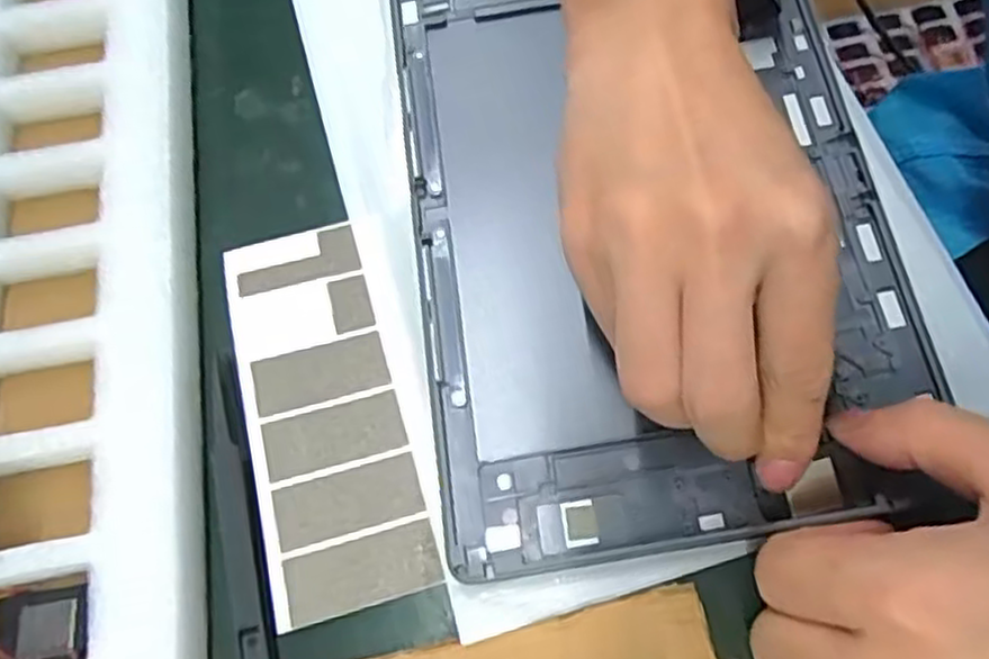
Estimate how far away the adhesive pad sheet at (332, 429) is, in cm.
26.8
